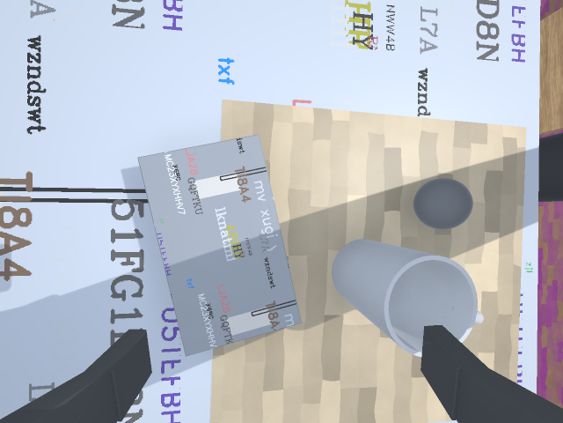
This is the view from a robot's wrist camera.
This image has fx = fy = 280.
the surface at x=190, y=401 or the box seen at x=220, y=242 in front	The box seen at x=220, y=242.
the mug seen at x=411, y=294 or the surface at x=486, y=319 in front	The mug seen at x=411, y=294.
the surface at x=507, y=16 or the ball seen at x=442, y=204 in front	The ball seen at x=442, y=204.
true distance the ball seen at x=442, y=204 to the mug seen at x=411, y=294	8.5 centimetres.
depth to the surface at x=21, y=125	24.2 centimetres.
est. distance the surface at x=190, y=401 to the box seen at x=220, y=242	16.0 centimetres.
